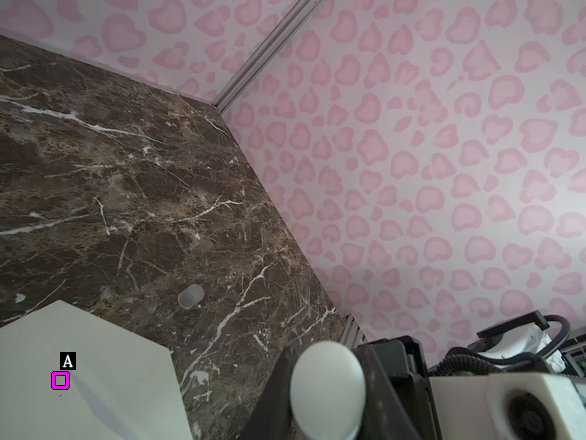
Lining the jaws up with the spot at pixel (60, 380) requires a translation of 25 cm to the left and 14 cm down.
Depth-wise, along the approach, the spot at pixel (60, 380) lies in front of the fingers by 8 cm.
